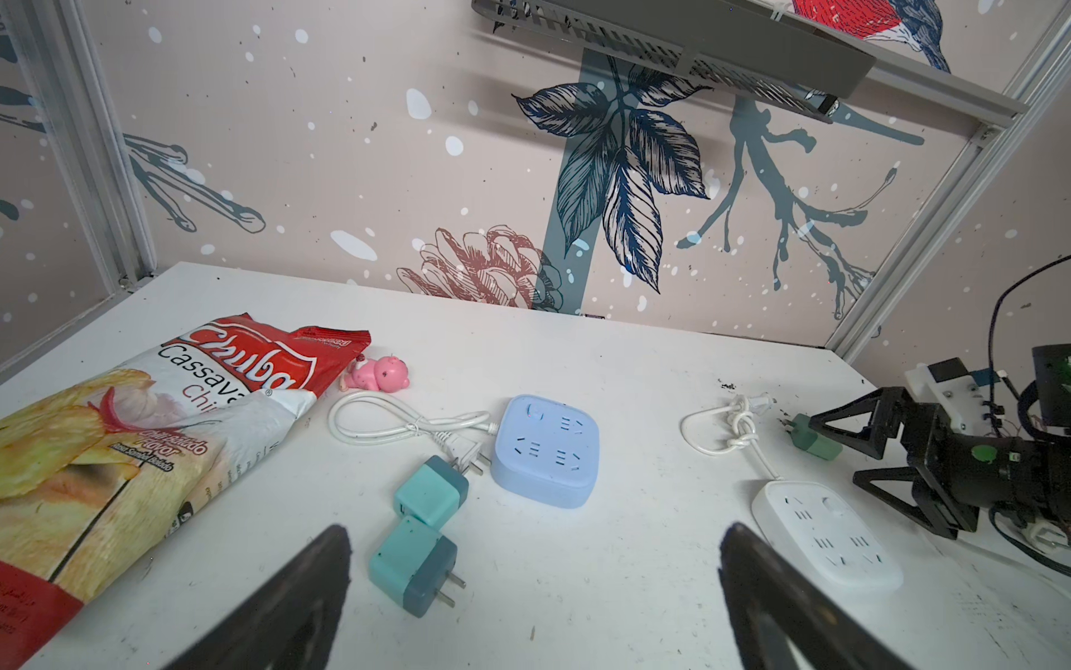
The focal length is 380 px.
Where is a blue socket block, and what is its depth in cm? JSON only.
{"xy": [544, 450], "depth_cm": 34.8}
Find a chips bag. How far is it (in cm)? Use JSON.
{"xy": [145, 417], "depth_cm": 27.1}
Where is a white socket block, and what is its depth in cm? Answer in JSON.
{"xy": [826, 534], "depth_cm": 34.4}
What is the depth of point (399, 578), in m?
0.243
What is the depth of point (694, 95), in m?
0.527
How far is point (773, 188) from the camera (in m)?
0.610
